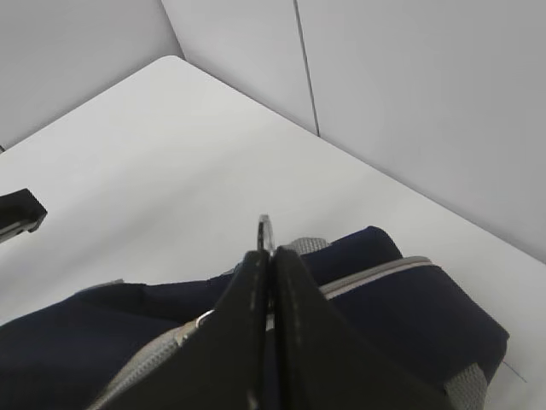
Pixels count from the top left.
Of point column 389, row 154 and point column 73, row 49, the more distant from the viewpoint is point column 73, row 49.
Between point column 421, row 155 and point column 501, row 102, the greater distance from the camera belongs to point column 421, row 155.
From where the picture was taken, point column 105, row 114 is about 723mm away.
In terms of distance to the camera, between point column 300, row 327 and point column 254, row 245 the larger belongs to point column 254, row 245.
